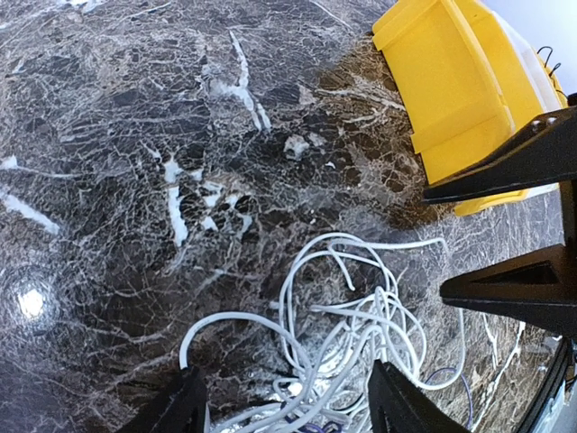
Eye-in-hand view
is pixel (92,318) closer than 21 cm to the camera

Yep.

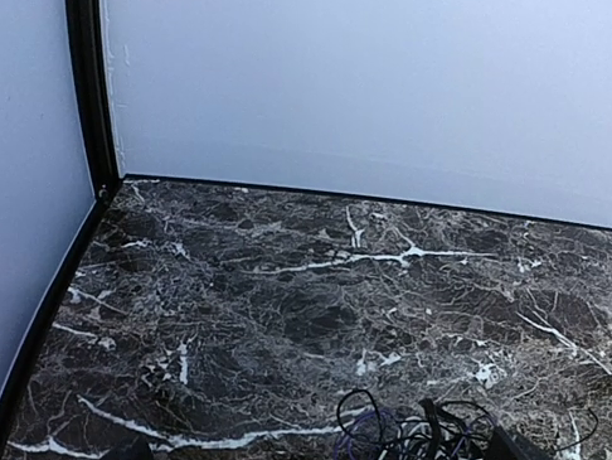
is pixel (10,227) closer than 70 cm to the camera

Yep.

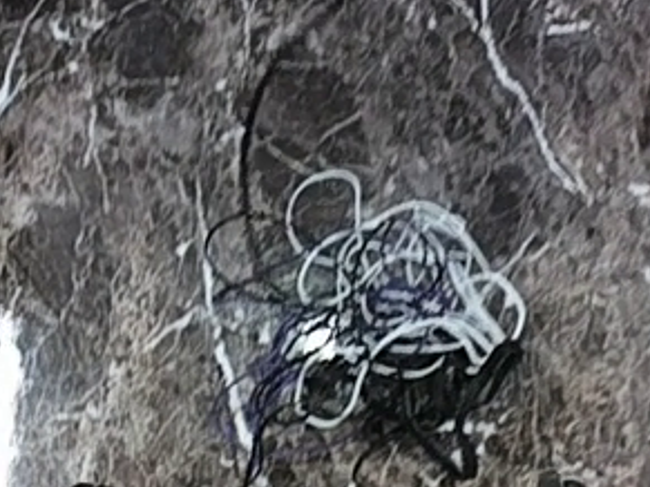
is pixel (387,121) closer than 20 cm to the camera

Nope.

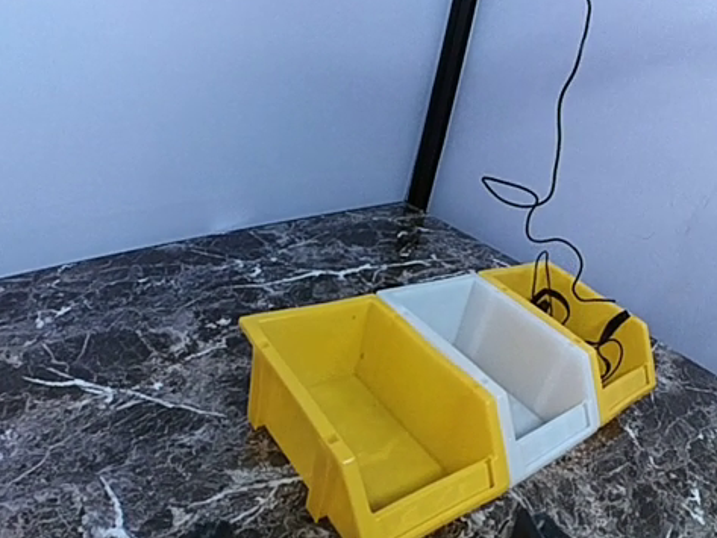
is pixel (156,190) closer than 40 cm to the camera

Nope.

